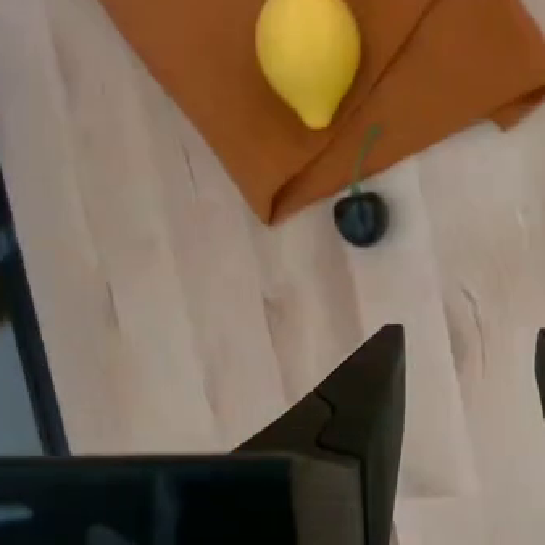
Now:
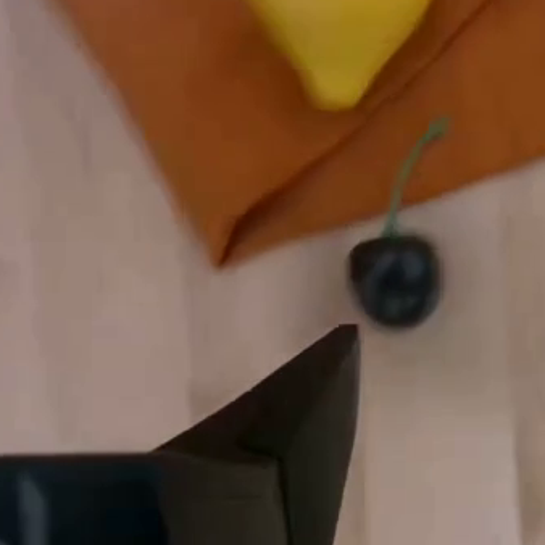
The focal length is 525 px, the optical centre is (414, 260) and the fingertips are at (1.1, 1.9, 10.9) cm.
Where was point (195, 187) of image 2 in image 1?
[250, 182]
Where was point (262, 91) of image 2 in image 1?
[277, 124]
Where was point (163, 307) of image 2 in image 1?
[241, 252]
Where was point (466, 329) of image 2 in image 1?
[405, 243]
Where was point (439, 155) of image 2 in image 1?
[377, 148]
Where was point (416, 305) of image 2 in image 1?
[373, 232]
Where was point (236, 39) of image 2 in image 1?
[259, 97]
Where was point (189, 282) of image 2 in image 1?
[253, 235]
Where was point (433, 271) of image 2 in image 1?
[380, 212]
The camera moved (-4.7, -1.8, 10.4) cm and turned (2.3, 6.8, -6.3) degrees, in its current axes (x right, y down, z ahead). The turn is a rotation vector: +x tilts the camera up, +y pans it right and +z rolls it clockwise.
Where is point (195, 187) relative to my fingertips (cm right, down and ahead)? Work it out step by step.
In image 1: (250, 182)
Lens distortion: small
Without the rotation = (250, 182) rotated by (-2.3, -6.8, 6.3) degrees = (189, 179)
Disparity in y = 179 - 187 = -8 px, too small to triangulate
Depth by eye ≈ 13.8 cm
Right of the camera = (x - centre x) · depth / focal length = (195 - 414) · 13.8 / 525 = -5.8 cm
Down from the camera = (y - centre y) · depth / focal length = (187 - 260) · 13.8 / 525 = -1.9 cm
Offset = (right, down, depth) - fingertips = (-5.8, -1.9, 13.8) - (1.1, 1.9, 10.9) = (-6.9, -3.8, 2.9) cm
Is that point where the fingertips would close? no
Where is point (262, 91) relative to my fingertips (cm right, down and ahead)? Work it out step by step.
In image 1: (277, 124)
Lens distortion: small
Without the rotation = (277, 124) rotated by (-2.3, -6.8, 6.3) degrees = (225, 124)
Disparity in x = 225 - 262 = -37 px
Pixels from centre = 225 - 414 = -189 px
Depth = (focal length · move right - pixels from centre · move ahead) / disparity = (525 · (-4.7) - (-189) · 10.4) / (-37) = (-2467.5 - (-1965.6)) / (-37) = -501.9 / (-37) = 13.6 cm
Right of the camera = (x - centre x) · depth / focal length = (262 - 414) · 13.6 / 525 = -3.9 cm
Down from the camera = (y - centre y) · depth / focal length = (91 - 260) · 13.6 / 525 = -4.4 cm
Offset = (right, down, depth) - fingertips = (-3.9, -4.4, 13.6) - (1.1, 1.9, 10.9) = (-5.0, -6.3, 2.7) cm
Is that point where the fingertips would close? no
